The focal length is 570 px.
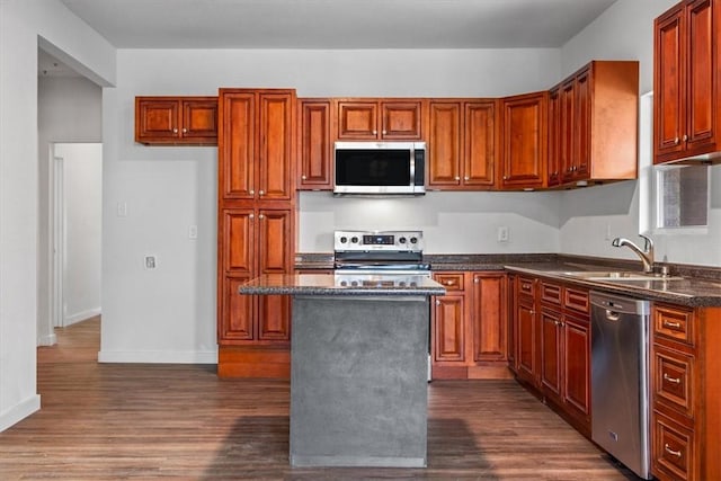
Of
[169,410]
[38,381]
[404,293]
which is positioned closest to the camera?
[404,293]

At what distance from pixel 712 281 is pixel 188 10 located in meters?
3.87

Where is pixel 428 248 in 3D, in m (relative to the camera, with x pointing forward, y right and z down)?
(5.13, 0.62, 0.07)

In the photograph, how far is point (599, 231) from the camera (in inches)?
168

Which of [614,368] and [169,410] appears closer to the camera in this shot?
[614,368]

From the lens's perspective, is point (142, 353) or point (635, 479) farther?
point (142, 353)

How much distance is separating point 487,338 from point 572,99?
193 centimetres

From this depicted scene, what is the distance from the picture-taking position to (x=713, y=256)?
9.70 feet

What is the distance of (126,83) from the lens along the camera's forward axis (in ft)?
16.8

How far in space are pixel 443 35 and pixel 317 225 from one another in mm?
1949

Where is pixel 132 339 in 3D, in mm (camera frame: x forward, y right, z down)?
(5086, -2049, 890)

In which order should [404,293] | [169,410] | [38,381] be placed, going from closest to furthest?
1. [404,293]
2. [169,410]
3. [38,381]

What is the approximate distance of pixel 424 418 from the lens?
9.11ft

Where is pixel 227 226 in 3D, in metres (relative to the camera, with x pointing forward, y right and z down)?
(4.65, -1.10, -0.11)

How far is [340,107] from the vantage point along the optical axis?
4.75m

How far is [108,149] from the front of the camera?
509cm

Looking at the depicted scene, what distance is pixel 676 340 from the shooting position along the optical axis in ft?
7.77

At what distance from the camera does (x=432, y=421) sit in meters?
3.51

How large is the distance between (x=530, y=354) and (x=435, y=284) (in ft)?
5.73

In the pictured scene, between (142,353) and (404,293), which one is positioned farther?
(142,353)

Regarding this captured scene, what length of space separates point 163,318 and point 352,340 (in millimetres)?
2878

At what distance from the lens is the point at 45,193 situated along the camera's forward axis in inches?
233

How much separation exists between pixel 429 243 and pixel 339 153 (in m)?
1.17
